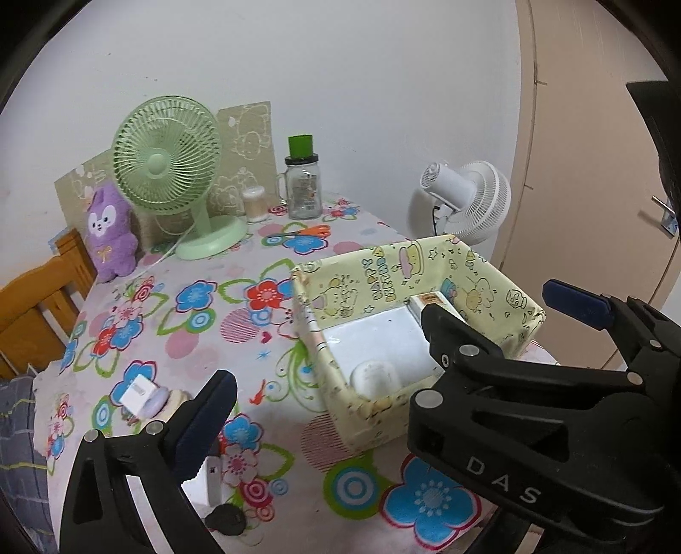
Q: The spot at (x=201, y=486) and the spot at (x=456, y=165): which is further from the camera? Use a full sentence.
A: Of the spot at (x=201, y=486) and the spot at (x=456, y=165), the one with the larger depth is the spot at (x=456, y=165).
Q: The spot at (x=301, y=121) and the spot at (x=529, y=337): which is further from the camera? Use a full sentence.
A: Of the spot at (x=301, y=121) and the spot at (x=529, y=337), the one with the larger depth is the spot at (x=301, y=121).
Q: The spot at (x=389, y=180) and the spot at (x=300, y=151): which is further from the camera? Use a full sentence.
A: Of the spot at (x=389, y=180) and the spot at (x=300, y=151), the one with the larger depth is the spot at (x=389, y=180).
